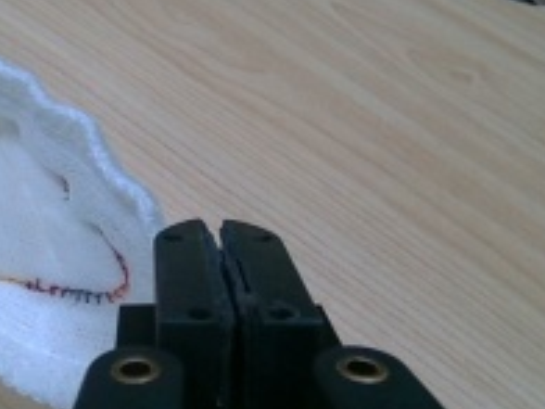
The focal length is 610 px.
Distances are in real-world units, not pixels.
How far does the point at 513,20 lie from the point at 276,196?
0.550 feet

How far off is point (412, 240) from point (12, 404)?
132 millimetres

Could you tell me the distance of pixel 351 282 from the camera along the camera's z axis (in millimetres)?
188

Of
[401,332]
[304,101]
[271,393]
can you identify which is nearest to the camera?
[271,393]

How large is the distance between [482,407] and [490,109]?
12.6 centimetres

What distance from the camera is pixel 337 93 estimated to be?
239mm

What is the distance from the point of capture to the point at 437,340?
0.602 feet

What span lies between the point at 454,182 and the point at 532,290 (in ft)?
0.145

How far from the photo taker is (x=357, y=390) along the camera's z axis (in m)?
0.068

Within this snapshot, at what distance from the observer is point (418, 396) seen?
0.068 metres

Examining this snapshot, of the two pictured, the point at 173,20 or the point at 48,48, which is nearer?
the point at 48,48

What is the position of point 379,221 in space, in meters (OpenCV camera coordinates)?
(0.033, 0.006, 0.206)

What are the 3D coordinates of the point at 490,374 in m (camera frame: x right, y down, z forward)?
(0.060, 0.048, 0.182)

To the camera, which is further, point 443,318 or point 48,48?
point 48,48

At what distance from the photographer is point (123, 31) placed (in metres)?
0.229

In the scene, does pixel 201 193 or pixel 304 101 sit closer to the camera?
pixel 201 193

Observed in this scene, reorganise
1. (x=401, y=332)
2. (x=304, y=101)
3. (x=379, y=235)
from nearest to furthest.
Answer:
(x=401, y=332) < (x=379, y=235) < (x=304, y=101)

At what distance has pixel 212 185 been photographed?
0.196 m

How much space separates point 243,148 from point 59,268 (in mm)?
81

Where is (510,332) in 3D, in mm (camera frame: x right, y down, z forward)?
(69, 38, 193)

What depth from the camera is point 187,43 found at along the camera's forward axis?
0.771 feet

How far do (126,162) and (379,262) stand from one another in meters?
0.085

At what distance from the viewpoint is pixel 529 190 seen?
23.3 centimetres
